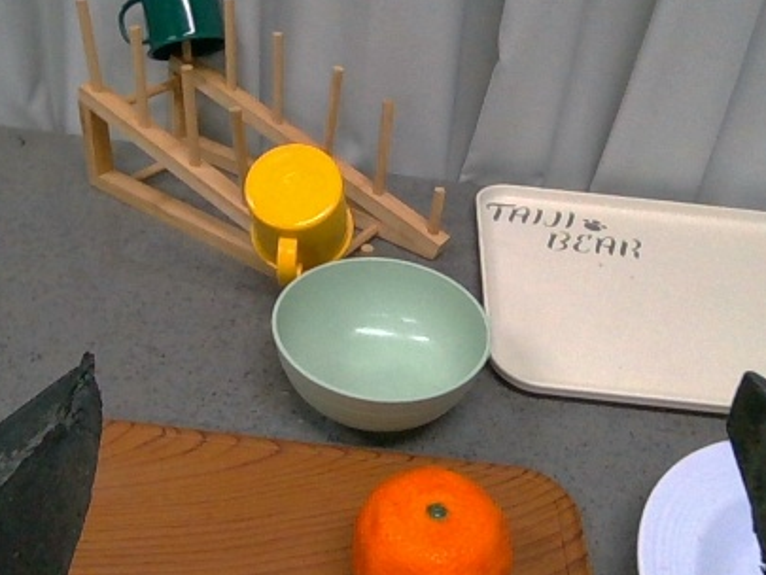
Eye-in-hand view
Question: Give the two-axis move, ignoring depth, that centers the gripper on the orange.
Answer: Right: 2.9 centimeters, down: 19.7 centimeters.

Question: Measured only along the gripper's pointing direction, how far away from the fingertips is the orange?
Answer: 14.1 centimeters.

